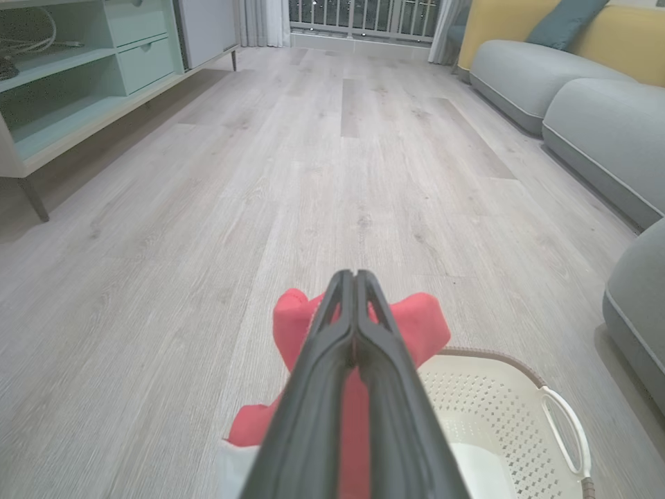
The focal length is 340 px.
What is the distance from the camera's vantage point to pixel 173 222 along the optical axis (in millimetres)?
995

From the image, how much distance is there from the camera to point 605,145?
117.6cm

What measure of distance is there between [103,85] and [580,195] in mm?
1829

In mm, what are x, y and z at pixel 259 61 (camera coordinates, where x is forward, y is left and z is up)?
(2914, 635, 1631)

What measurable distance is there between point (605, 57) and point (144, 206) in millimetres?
2661

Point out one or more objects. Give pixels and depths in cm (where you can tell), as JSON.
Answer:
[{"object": "red clothing", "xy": [424, 324]}, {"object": "basket", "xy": [498, 405], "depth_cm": 50.9}]

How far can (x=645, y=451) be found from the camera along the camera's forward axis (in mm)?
516

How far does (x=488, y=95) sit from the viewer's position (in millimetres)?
2272

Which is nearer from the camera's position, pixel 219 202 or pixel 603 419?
pixel 603 419

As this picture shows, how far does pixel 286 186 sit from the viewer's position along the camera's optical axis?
1.189 m

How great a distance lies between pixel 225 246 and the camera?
0.917 meters

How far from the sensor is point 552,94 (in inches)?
62.27

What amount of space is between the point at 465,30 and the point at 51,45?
3229 mm

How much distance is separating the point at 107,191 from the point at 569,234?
1488 millimetres

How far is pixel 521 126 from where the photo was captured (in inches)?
75.21

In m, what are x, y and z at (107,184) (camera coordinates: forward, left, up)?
(1.150, 0.735, 0.213)

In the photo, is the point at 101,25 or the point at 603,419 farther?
the point at 101,25

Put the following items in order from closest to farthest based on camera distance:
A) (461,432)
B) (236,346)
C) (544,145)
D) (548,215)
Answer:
(461,432) < (236,346) < (548,215) < (544,145)
